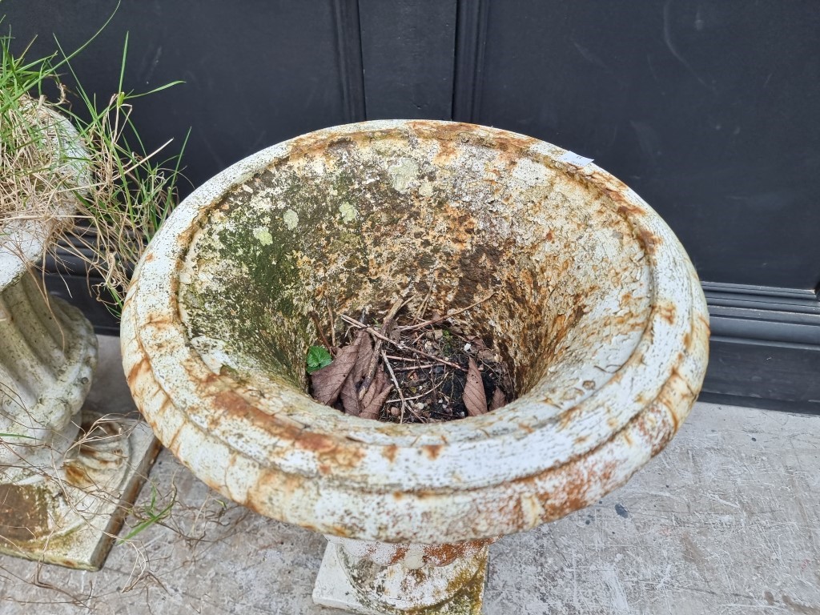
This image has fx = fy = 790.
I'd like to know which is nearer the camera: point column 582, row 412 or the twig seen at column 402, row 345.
Point column 582, row 412.
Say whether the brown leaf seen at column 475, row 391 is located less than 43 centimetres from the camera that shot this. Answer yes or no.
No.
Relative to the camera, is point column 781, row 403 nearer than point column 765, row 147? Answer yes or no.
No.
